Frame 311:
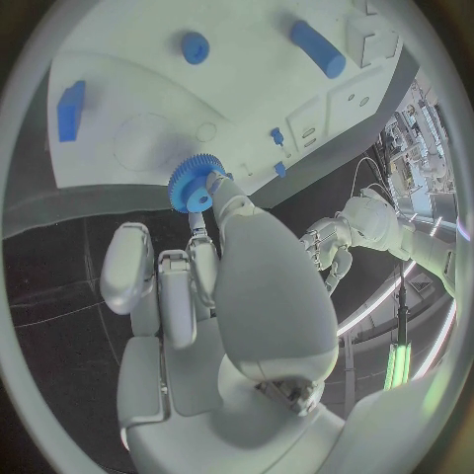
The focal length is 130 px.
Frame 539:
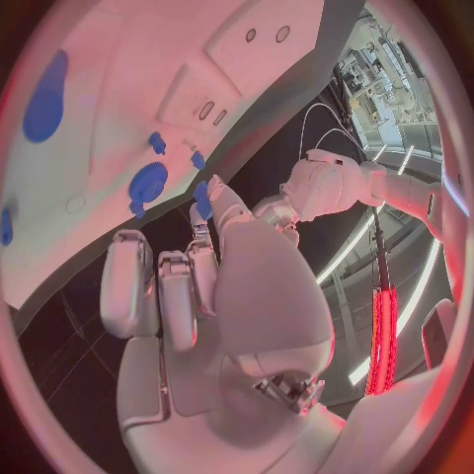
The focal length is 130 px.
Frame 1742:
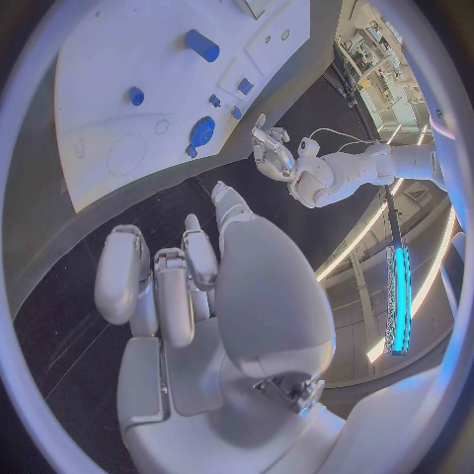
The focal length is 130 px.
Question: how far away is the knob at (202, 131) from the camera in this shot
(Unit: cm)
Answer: approx. 23.4 cm

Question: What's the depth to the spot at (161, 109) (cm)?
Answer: approx. 13.0 cm

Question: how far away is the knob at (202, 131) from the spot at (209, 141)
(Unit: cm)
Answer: approx. 8.9 cm

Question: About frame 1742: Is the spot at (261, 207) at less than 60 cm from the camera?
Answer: no

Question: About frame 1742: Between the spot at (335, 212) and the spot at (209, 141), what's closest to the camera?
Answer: the spot at (209, 141)

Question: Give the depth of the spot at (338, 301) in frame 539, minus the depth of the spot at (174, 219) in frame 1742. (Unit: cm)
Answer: 116.5 cm

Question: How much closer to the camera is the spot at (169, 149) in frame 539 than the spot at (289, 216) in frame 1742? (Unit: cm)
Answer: 89.6 cm

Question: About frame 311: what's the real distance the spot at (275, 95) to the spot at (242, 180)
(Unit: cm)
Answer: approx. 17.4 cm

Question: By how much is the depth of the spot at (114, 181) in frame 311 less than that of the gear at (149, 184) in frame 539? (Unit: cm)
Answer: 4.3 cm

